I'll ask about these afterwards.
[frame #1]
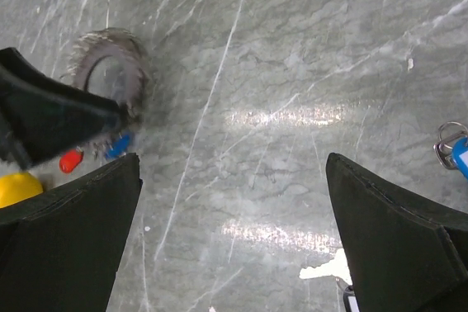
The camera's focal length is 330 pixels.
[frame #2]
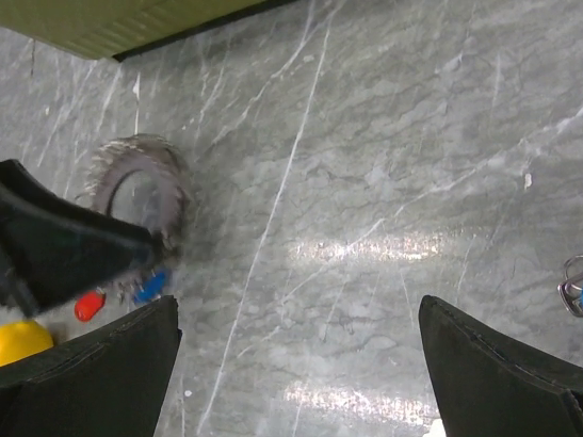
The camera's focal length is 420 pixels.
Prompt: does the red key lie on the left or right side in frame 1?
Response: left

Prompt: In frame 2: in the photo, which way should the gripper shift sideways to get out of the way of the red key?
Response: right

